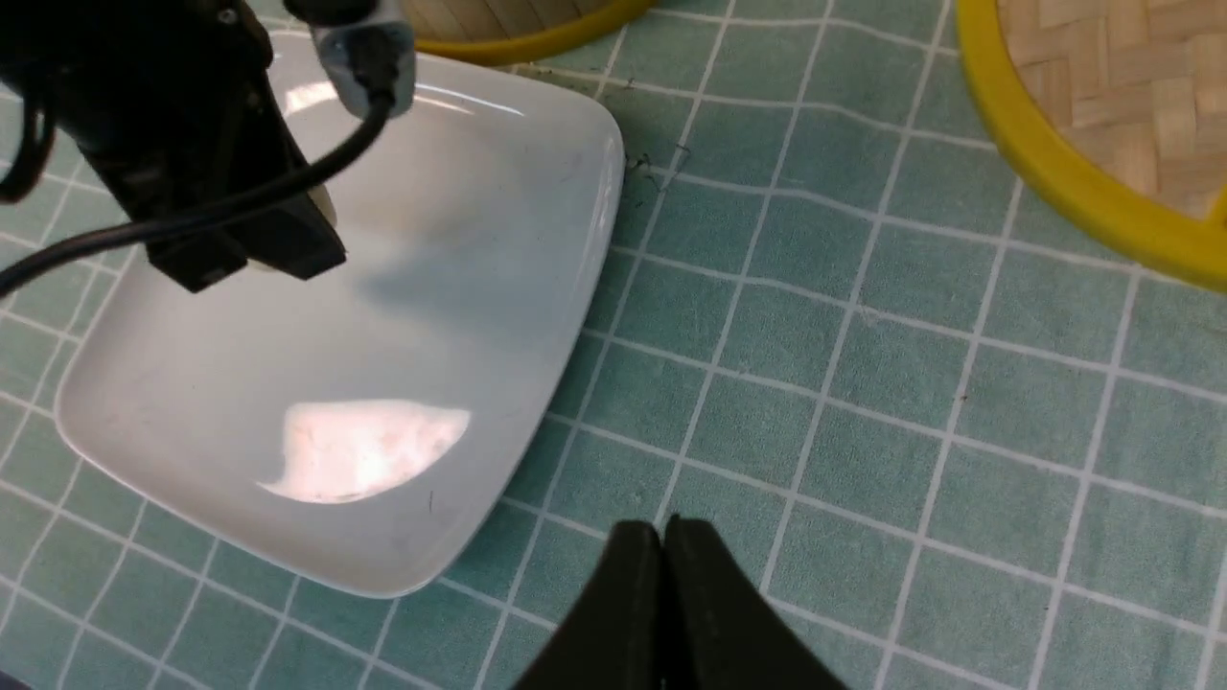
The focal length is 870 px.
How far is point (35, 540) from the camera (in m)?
0.42
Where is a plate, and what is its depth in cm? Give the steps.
Location: (430, 287)
Edges: (225, 540), (482, 69)
Size in pixels = sqrt((482 - 225)^2 + (540 - 69)^2) = 537 px
Physical size ≈ 23.9 cm
Distance = focal length * physical size / size in pixels = 870 * 23.9 / 537 = 38.7 cm
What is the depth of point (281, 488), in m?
0.39
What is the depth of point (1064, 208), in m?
0.33
